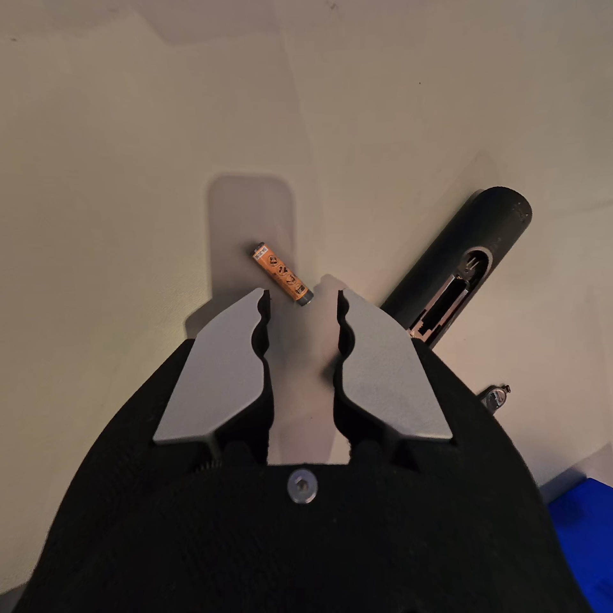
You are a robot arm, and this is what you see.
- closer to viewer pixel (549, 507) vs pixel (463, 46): pixel (463, 46)
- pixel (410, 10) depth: 16 cm
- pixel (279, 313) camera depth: 16 cm
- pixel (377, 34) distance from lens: 16 cm
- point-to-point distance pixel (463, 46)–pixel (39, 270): 28 cm
